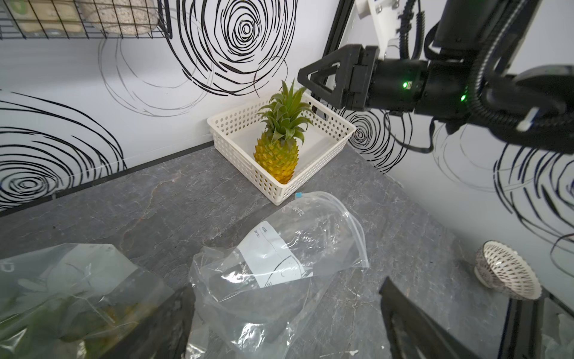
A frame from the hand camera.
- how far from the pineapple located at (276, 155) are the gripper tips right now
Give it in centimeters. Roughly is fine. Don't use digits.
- Thirty-three centimetres
